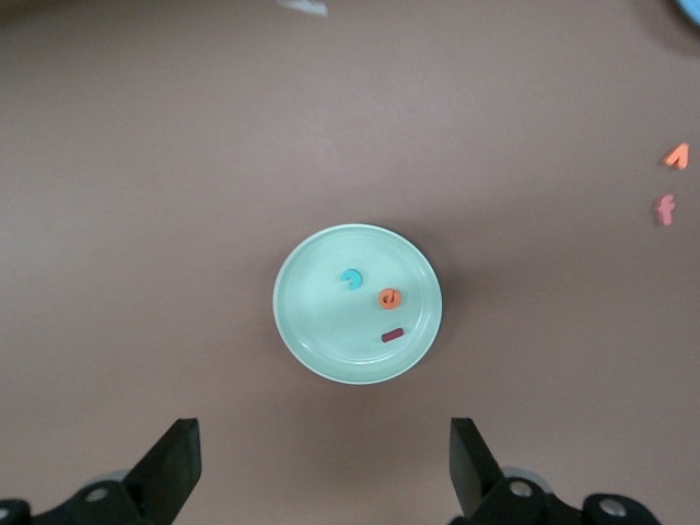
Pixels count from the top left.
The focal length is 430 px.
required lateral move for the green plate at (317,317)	left
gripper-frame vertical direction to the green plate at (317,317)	down
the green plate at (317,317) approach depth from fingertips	35.8 cm
